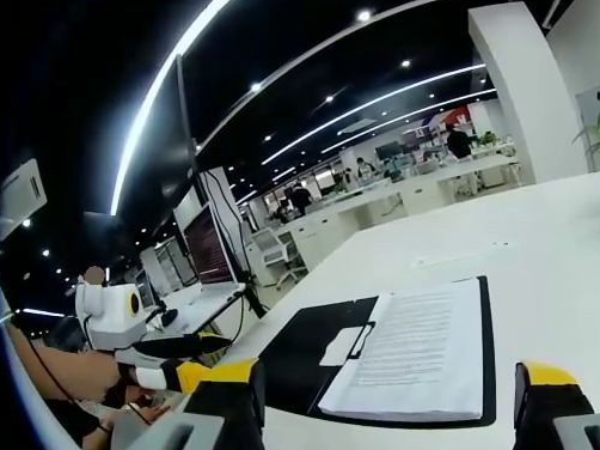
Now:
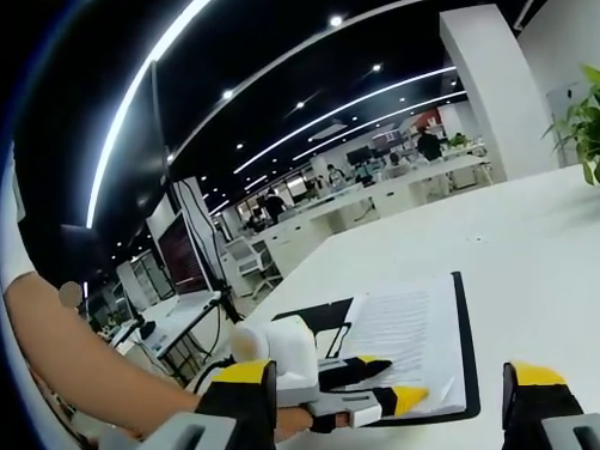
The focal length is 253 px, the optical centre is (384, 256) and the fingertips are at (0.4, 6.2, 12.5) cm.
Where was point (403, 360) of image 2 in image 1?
[424, 361]
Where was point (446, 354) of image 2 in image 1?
[467, 356]
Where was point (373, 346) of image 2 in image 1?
[396, 346]
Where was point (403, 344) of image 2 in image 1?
[425, 344]
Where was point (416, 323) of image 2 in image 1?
[439, 324]
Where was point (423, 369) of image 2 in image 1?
[443, 370]
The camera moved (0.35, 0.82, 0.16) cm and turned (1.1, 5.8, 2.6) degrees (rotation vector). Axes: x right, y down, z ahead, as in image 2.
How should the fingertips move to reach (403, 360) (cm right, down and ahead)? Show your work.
Same point in image 1: (424, 361)
Lens distortion: small
With the camera's turn undone = (424, 361) rotated by (-1.1, -5.8, -2.6) degrees = (403, 364)
Parallax in y = 364 - 360 = 4 px, too small to triangulate
Depth by eye ≈ 31.8 cm
Right of the camera ≈ 2.6 cm
Down from the camera ≈ 14.0 cm
Offset = (right, down, depth) - fingertips = (2.6, 14.0, 31.8) - (0.4, 6.2, 12.5) = (2.2, 7.8, 19.3) cm
Between the fingers? no
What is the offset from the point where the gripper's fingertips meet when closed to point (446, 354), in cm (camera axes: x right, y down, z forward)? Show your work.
Same point in image 1: (467, 356)
Lens distortion: too large to triangulate
Depth by eye ≈ 29.9 cm
Right of the camera ≈ 7.9 cm
Down from the camera ≈ 12.5 cm
Offset = (right, down, depth) - fingertips = (7.9, 12.5, 29.9) - (0.4, 6.2, 12.5) = (7.5, 6.3, 17.4) cm
Between the fingers? no
